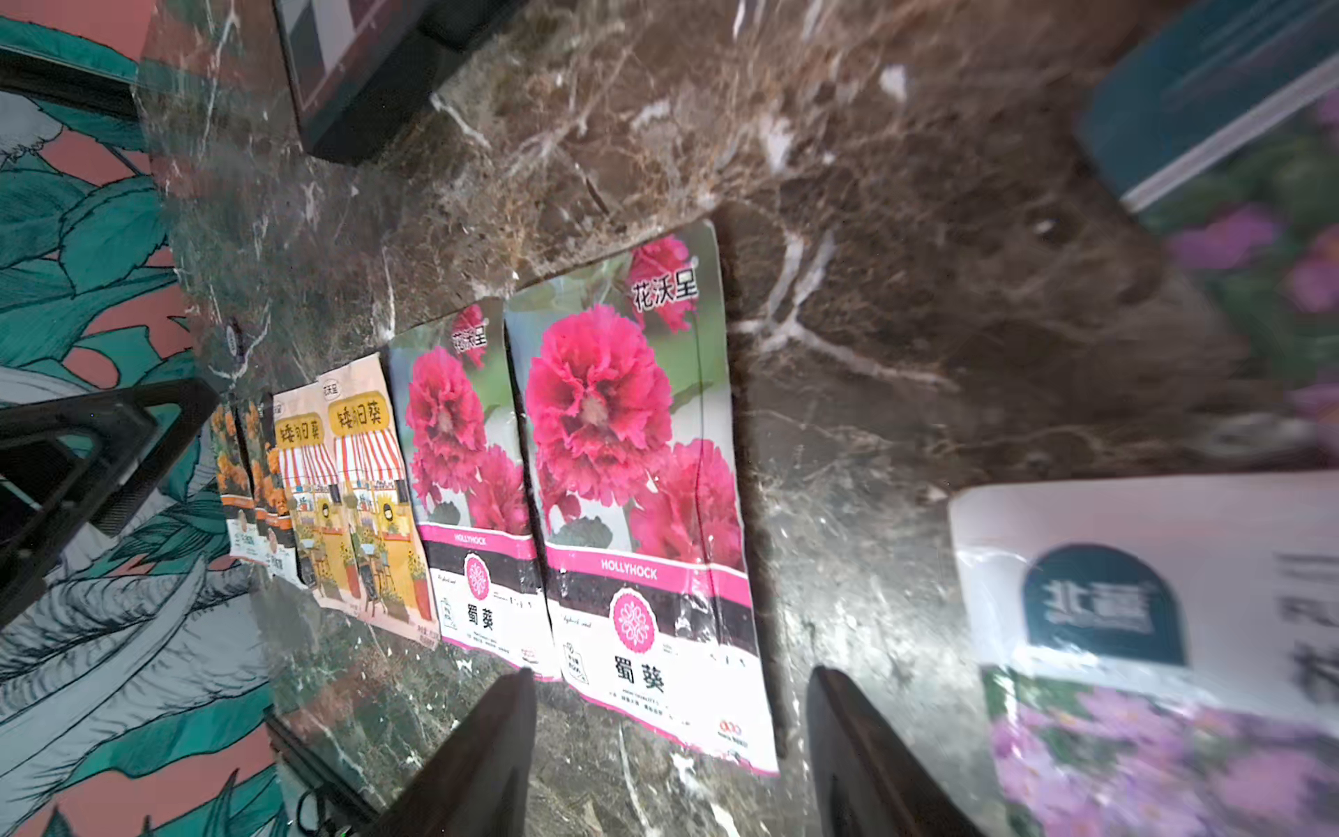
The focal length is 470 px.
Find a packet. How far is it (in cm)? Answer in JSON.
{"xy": [616, 333], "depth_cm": 17.2}
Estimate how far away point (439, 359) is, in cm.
24.2
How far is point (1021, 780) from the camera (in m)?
0.119
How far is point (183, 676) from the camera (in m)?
0.567
